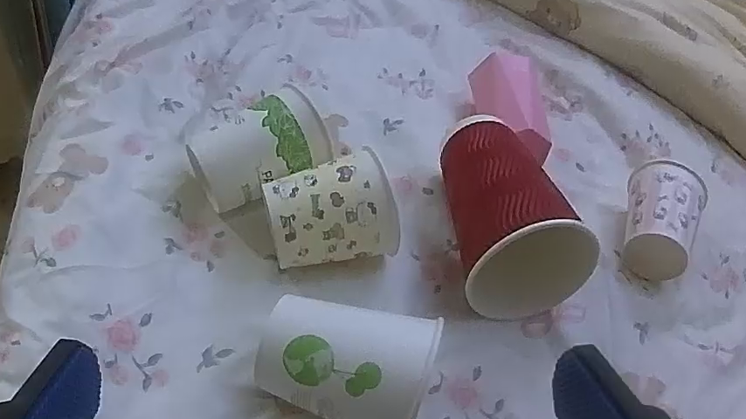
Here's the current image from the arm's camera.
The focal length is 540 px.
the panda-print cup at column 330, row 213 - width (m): 0.07
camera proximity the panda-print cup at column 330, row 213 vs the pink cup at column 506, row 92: panda-print cup
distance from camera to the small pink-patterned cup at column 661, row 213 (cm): 33
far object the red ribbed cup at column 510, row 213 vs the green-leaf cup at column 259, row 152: green-leaf cup
